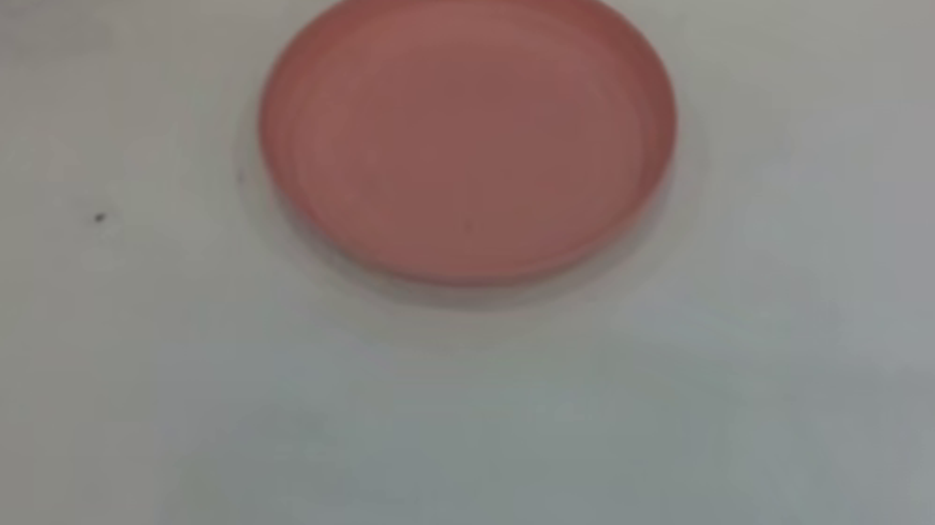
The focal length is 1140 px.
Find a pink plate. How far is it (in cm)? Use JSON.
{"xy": [469, 124], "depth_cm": 57.5}
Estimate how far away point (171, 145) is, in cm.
57.2
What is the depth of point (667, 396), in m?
0.50
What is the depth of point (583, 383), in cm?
50.2
